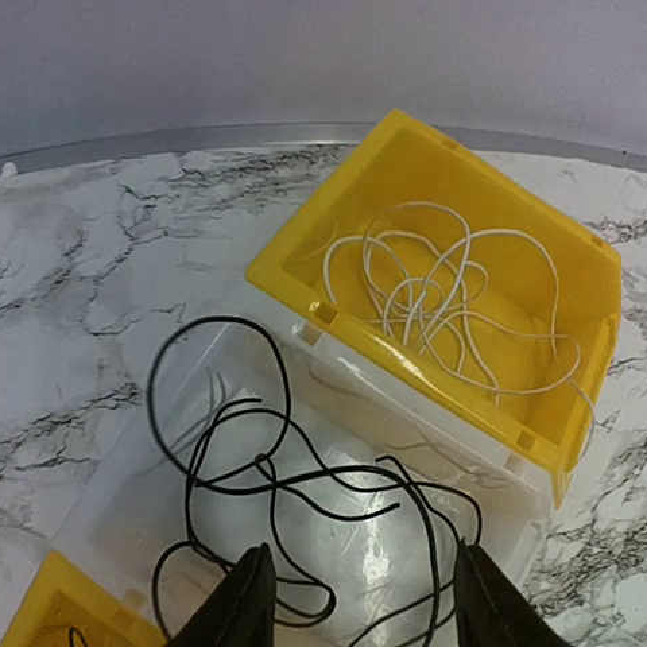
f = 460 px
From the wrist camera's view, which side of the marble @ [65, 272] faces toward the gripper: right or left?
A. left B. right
B. right
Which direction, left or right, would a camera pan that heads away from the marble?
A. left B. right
B. right
